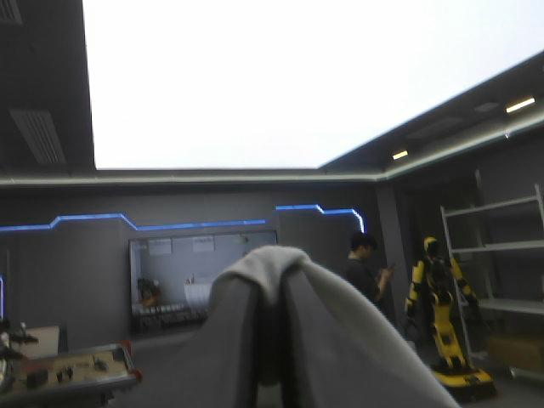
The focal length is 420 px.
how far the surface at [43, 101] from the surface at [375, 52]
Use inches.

That's roughly 90.3 in.

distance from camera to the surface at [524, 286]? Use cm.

About 440.2 cm from the camera.

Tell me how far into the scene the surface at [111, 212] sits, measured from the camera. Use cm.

491.6 cm, roughly.

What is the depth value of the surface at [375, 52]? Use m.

That's 2.440 m.

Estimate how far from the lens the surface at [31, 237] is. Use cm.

Approximately 458.6 cm.

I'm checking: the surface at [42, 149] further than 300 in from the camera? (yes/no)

No.

